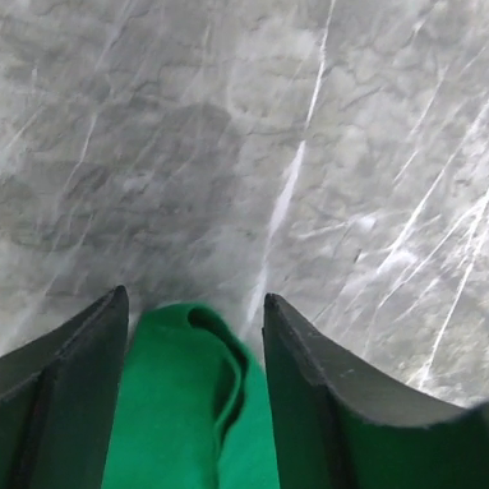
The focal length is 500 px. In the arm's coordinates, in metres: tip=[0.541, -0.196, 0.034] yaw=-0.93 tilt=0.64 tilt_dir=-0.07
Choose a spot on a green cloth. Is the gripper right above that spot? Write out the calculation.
Green cloth: pixel (192, 473)
Spot straight below the gripper: (175, 280)
Offset right in the image ≈ 0.002 m
Offset up in the image ≈ -0.080 m
Image right, in the arm's axes = (cos(yaw), sin(yaw)) = (cos(-0.93), sin(-0.93)) = (0.598, -0.802)
Image up, in the arm's axes = (-sin(yaw), cos(yaw)) = (0.802, 0.598)
Move = offset right × image right + offset up × image up = 0.002 × (0.598, -0.802) + (-0.080) × (0.802, 0.598) = (-0.063, -0.049) m
Goal = tip + move = (0.541, -0.196) + (-0.063, -0.049) = (0.478, -0.245) m
Distance to move = √((-0.063)² + (-0.049)²) = 0.080 m
Lined up (within 0.02 m)? 0.080 ≥ 0.02, so no
